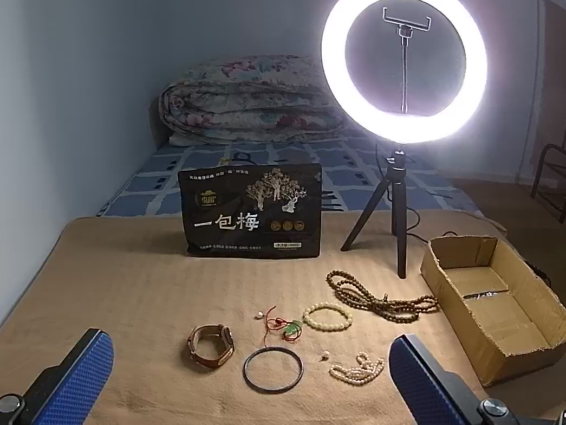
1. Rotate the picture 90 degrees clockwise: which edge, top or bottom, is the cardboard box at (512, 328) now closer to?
bottom
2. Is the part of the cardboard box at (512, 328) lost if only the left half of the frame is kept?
yes
